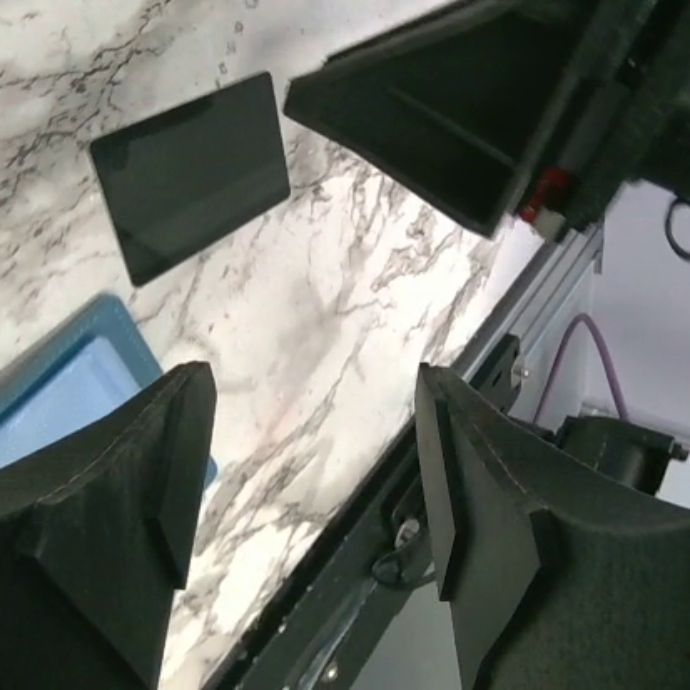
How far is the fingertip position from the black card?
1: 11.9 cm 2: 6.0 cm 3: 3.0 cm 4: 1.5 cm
1
